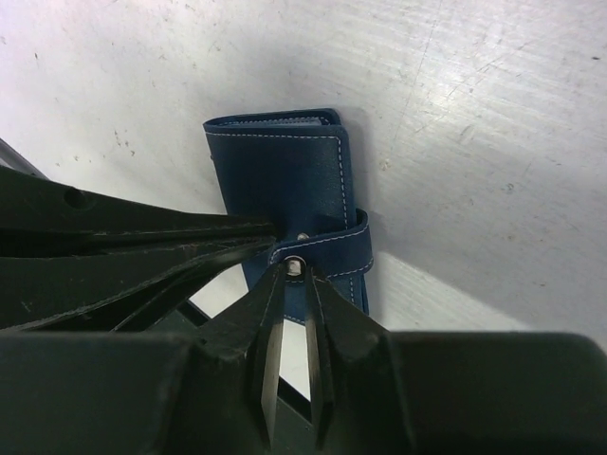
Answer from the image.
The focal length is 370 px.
> how far away is point (261, 313) from the camera in this shot
(Unit: mm) Number only.
94
> I'd like to know the distance between the snap seen at (293, 267) and point (581, 404). (Unit: mm) Number only.
125
> Please tell me whether point (581, 404) or the snap seen at (293, 267) is farther from the camera.
snap seen at (293, 267)
> Need to know if point (333, 233) is further from the camera than point (148, 118).
no
> Say how far point (333, 233) is from point (303, 437). (Unit: mm) Number only.
224
